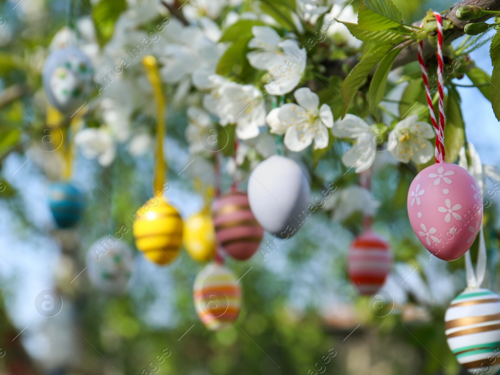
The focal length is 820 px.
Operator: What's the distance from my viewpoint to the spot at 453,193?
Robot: 434 millimetres
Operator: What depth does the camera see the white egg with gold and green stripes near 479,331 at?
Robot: 503 millimetres
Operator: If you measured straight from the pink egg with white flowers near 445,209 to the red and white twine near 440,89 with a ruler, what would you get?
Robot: 65 millimetres
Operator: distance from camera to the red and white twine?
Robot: 437 millimetres
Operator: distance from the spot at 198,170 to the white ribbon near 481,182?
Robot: 293 millimetres
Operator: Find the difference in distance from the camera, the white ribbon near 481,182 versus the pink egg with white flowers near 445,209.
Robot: 114 millimetres
